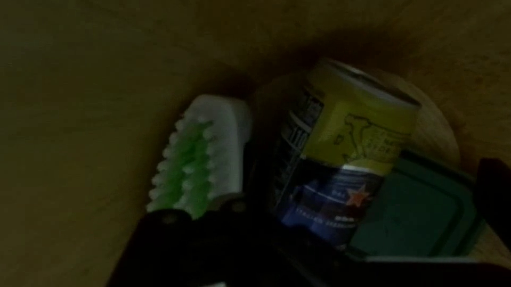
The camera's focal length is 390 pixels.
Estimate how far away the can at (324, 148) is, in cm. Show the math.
Physical size ≈ 5.2 cm
Edge pixels: (281, 126), (383, 178)
Size in pixels = √((383 − 281)² + (178 − 126)²) = 114 px
Depth = focal length × physical size / size in pixels = 390 × 5.2 / 114 = 17.8 cm
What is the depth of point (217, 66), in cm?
15.7
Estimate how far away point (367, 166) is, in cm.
17.0
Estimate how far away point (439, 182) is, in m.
0.229
